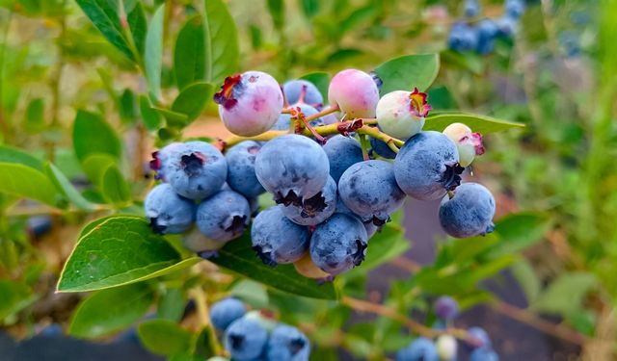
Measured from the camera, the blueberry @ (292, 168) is 167 mm away.
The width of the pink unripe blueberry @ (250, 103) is 15 mm.
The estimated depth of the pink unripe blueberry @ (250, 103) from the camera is 176 mm.
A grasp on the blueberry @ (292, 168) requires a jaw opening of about 16 mm.
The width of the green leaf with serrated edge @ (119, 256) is 16 mm.
